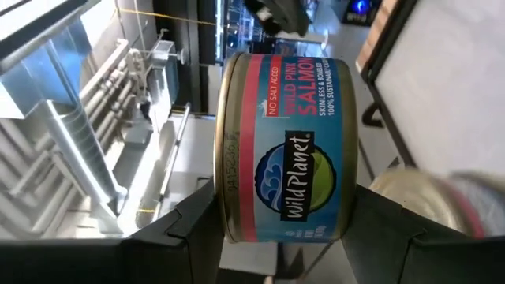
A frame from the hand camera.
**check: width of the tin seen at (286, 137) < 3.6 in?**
yep

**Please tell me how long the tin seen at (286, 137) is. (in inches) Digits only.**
2.6

